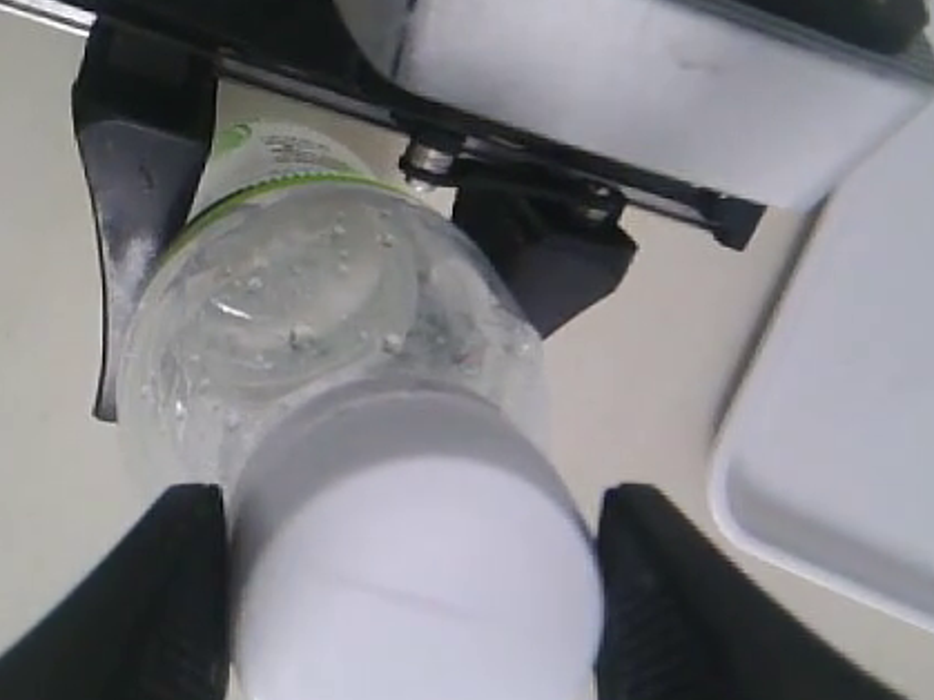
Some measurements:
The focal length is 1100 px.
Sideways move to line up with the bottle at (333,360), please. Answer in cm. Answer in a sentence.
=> The horizontal offset in the image from the tool tip to the bottle at (333,360) is 1.0 centimetres left.
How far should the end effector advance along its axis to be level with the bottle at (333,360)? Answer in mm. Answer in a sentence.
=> Along the tool axis, the bottle at (333,360) sits beyond the tool tip by 31 millimetres.
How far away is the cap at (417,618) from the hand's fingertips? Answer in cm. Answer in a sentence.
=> Measured at the fingertips, my distance to the cap at (417,618) is 1.4 centimetres.
